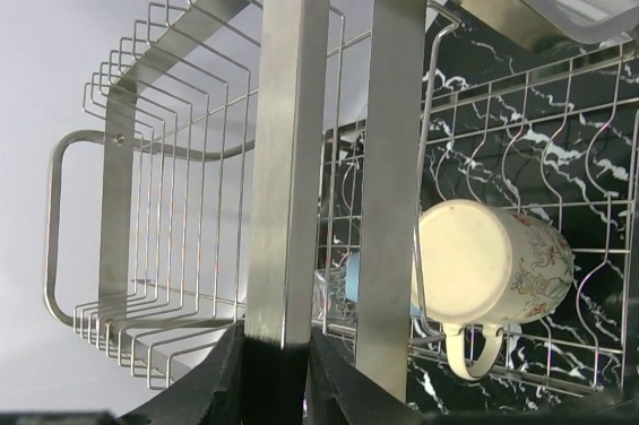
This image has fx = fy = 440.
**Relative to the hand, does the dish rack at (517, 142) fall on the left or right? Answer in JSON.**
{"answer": "right"}

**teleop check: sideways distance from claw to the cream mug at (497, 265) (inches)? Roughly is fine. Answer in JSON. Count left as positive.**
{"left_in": -6}

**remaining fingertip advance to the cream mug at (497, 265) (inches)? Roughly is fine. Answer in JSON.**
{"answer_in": 5}

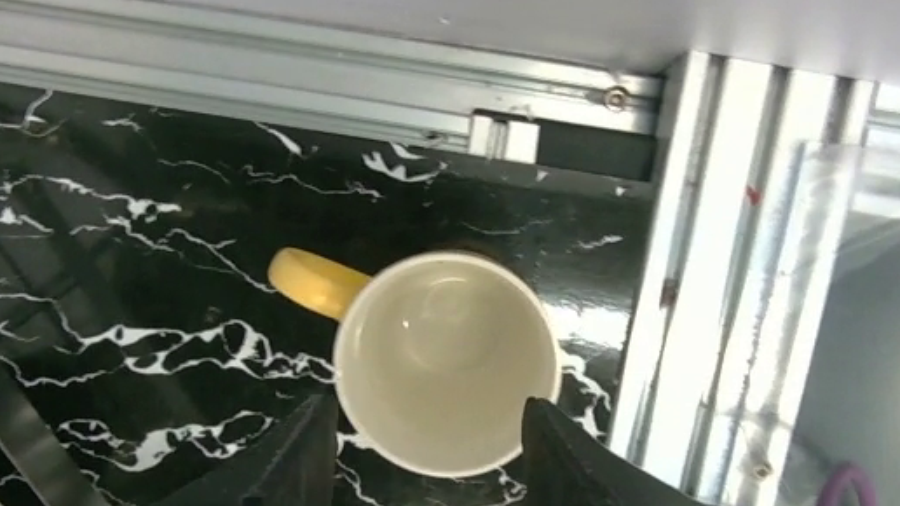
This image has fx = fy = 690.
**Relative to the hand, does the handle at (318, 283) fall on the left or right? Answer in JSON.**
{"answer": "left"}

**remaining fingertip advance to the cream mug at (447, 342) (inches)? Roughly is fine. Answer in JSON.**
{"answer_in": 5}

